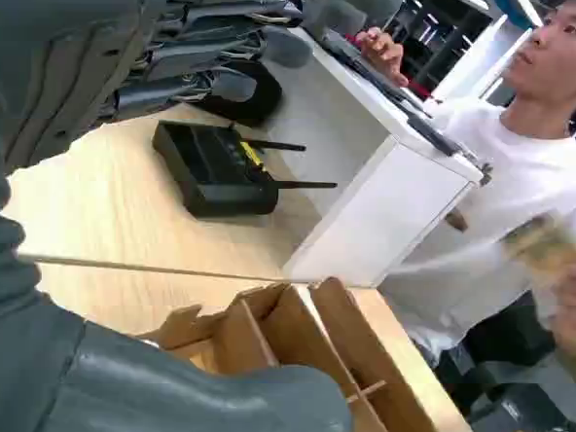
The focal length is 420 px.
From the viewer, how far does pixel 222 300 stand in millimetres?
460

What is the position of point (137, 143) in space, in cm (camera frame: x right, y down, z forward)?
(-21.2, -10.3, 60.6)

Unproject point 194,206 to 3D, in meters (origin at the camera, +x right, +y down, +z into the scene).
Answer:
(-0.117, -0.012, 0.536)

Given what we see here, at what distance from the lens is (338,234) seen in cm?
53.3

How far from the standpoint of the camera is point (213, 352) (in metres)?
0.338

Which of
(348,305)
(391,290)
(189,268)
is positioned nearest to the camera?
(348,305)

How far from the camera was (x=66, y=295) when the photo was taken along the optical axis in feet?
1.179

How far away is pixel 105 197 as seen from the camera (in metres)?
0.481

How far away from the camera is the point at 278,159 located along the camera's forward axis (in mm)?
832

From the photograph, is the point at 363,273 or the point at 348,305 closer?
the point at 348,305

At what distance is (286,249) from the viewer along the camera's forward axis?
2.028 feet

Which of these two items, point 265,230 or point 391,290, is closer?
point 265,230

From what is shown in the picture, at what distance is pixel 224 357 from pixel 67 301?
142 mm

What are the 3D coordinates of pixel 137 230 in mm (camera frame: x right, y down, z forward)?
(-165, 15, 471)

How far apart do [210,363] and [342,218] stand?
0.815 feet

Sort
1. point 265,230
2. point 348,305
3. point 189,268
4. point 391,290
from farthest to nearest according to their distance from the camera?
point 391,290 > point 265,230 > point 189,268 > point 348,305

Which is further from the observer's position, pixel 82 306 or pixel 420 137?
pixel 420 137

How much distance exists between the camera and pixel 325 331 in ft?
1.153

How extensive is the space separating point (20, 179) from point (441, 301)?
28.33 inches

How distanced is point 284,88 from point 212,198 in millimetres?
424

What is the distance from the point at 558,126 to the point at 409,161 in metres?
0.421

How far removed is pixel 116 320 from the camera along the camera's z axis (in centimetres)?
36.8

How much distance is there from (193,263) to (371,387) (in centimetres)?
25.4
